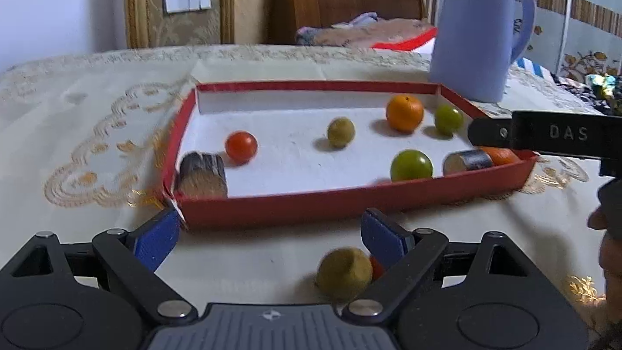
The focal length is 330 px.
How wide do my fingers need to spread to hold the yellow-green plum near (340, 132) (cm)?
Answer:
About 2.7 cm.
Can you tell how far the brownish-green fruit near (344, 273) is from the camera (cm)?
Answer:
Close to 15.3 cm.
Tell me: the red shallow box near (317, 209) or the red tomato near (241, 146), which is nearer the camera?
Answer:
The red shallow box sits closer.
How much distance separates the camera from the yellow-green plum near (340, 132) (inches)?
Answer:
About 11.6 in.
